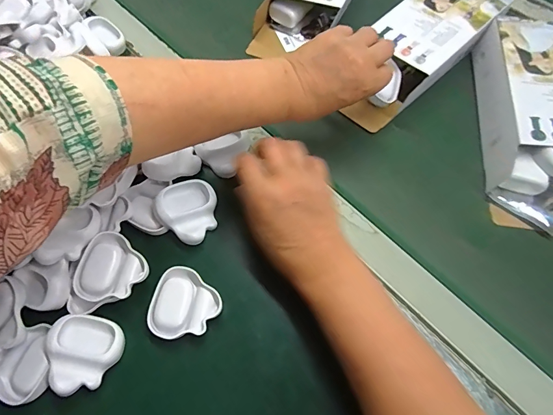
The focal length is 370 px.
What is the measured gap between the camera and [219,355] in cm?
32.7

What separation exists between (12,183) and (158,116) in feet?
0.347

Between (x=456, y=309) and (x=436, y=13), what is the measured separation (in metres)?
0.342

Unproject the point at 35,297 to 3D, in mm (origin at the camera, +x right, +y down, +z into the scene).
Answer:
(-232, 86, 343)

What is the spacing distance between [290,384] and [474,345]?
16.3 centimetres

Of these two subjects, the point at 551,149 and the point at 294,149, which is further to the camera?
the point at 551,149

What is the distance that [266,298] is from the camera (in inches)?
13.66

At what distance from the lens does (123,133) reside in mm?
259

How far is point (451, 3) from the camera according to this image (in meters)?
0.457

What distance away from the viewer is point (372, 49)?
348 mm

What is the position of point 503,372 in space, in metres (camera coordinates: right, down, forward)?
(0.188, 0.137, 0.319)

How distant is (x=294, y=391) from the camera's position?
1.015 ft

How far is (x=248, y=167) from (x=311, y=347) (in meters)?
0.165

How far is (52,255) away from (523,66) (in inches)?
20.24

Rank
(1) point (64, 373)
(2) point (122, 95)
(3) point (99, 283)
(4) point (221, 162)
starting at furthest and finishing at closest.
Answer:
(4) point (221, 162) → (3) point (99, 283) → (1) point (64, 373) → (2) point (122, 95)

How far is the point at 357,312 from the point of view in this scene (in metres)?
0.285

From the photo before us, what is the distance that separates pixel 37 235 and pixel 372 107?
1.204 ft

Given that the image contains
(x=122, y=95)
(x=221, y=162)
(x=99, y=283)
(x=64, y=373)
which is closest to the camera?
(x=122, y=95)

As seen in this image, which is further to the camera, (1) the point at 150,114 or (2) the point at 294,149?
(2) the point at 294,149

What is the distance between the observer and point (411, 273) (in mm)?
360

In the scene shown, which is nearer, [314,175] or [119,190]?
[314,175]

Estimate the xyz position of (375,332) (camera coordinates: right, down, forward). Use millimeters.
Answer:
(72, 92, 277)

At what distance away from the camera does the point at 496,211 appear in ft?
1.275
